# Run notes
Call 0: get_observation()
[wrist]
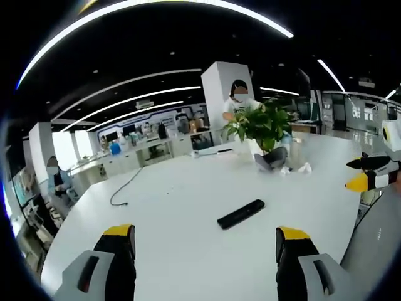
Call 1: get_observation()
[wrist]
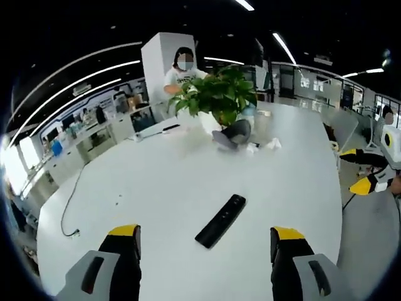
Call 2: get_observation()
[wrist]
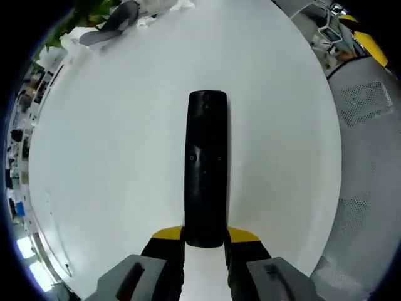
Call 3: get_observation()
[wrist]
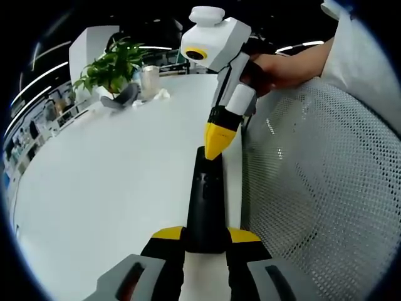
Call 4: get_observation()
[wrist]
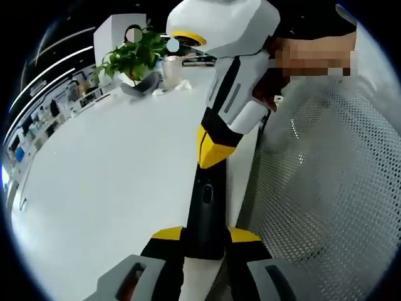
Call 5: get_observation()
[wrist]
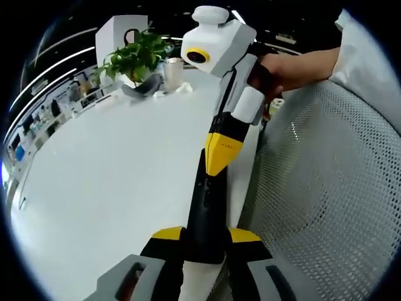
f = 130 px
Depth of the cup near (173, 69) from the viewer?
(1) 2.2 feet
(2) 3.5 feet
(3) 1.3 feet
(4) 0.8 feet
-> (3)
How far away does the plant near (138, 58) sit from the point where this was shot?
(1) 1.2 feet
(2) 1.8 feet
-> (1)
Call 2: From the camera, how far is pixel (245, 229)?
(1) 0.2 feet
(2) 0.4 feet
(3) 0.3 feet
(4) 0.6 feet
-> (2)
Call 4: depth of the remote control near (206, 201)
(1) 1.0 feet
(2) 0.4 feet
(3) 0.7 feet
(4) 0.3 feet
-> (2)
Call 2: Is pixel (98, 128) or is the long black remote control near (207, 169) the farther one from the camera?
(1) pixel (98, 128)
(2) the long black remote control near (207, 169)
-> (1)
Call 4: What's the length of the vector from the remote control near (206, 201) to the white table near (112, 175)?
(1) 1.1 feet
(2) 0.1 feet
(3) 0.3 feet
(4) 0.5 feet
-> (4)
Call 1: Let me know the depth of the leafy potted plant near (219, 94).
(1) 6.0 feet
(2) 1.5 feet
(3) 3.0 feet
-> (2)
